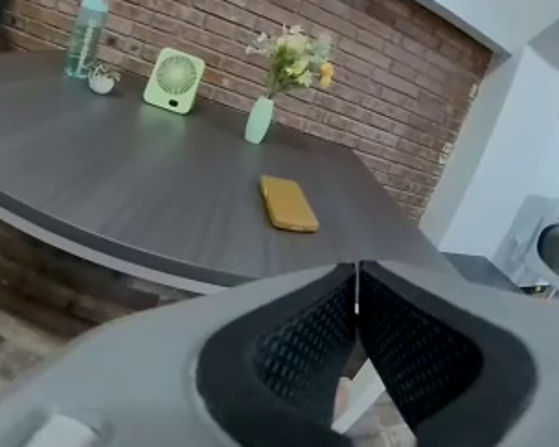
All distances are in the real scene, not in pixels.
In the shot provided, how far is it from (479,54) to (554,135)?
823 mm

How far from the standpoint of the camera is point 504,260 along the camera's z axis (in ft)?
4.603

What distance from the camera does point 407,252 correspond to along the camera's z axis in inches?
19.31

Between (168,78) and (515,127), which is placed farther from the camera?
(515,127)

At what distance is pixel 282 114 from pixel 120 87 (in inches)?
22.05

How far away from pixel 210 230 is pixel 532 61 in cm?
133.6

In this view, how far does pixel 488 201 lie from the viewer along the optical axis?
1.050m

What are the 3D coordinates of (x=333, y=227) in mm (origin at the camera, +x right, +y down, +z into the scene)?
(95, 9, 504)

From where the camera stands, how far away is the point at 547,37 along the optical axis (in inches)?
23.28

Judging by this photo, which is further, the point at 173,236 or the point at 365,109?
the point at 365,109

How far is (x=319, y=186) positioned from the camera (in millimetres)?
638

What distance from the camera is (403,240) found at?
0.527 m

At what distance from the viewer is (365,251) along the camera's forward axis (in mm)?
461

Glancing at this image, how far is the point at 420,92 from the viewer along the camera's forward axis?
37.98 inches

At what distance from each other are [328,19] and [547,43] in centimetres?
95.8

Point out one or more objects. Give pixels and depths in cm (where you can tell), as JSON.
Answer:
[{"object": "worktop", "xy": [56, 157]}, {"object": "vase", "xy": [258, 120], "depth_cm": 71.2}, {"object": "calculator", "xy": [291, 206], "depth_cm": 48.1}]

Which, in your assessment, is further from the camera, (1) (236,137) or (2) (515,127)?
(2) (515,127)

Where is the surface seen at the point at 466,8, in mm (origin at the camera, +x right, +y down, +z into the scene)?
(669, -775, 653)
